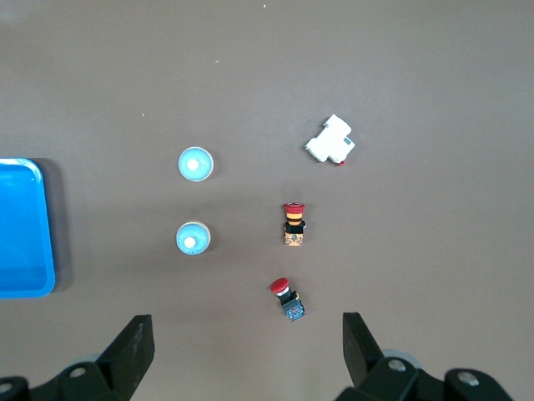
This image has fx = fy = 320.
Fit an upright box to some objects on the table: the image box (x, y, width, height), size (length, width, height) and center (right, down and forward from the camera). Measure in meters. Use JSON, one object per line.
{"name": "blue round cup", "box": [179, 147, 35, 35], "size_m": [0.060, 0.054, 0.046], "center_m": [-0.126, -0.066, 0.589]}
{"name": "blue round cup", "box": [176, 221, 35, 34], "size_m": [0.059, 0.056, 0.045], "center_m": [-0.136, 0.069, 0.607]}
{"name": "small toy figure", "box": [284, 203, 22, 43], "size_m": [0.078, 0.039, 0.029], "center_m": [0.052, 0.044, 0.613]}
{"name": "small toy figure", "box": [270, 278, 35, 44], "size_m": [0.080, 0.038, 0.030], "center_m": [0.041, 0.190, 0.632]}

